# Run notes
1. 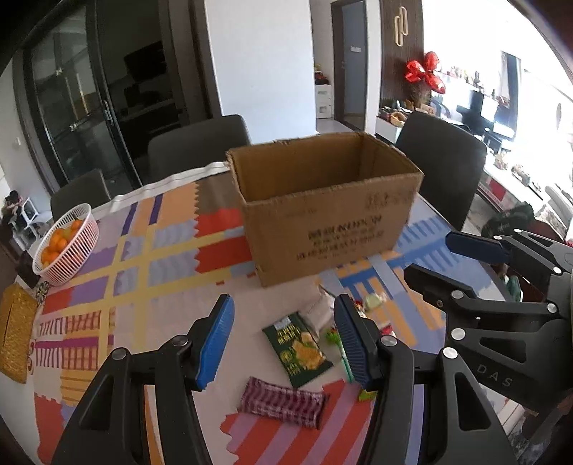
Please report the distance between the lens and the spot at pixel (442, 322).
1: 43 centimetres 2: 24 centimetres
2
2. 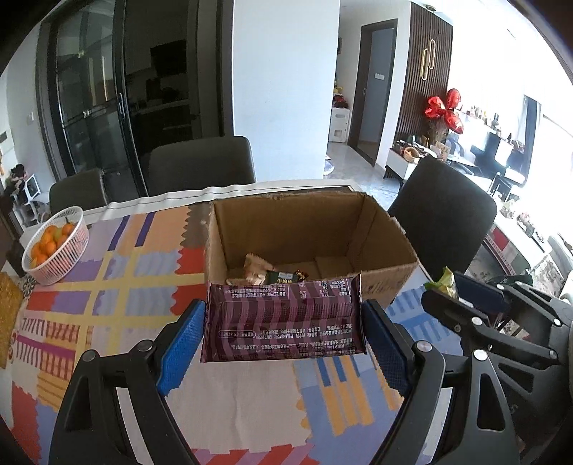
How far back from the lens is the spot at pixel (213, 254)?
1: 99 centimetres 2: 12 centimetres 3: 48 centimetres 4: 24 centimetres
4
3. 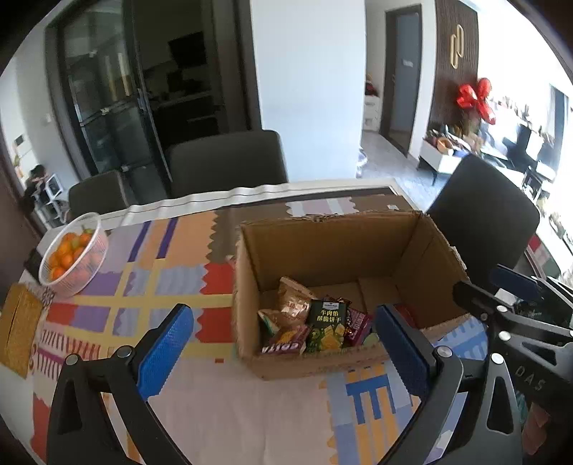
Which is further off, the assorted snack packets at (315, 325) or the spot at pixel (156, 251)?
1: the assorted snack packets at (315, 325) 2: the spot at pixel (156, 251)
2
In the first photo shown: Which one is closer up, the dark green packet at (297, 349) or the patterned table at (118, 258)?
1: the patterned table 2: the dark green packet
2
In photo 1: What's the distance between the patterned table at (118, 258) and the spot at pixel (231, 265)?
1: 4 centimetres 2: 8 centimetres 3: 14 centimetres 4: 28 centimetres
4
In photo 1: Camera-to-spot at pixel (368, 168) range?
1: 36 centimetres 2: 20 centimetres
1
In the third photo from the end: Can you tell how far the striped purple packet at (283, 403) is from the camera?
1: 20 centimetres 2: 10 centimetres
1
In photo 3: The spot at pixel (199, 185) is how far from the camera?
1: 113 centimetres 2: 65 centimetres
2
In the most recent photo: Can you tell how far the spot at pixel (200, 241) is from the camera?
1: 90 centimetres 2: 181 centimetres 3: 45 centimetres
3
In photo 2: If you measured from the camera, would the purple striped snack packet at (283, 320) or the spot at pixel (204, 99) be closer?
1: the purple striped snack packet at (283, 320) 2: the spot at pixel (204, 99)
1
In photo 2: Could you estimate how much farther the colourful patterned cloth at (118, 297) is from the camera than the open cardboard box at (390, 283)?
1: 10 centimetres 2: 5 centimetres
1
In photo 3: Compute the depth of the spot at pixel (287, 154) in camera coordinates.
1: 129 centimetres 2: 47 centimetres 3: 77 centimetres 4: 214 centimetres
1
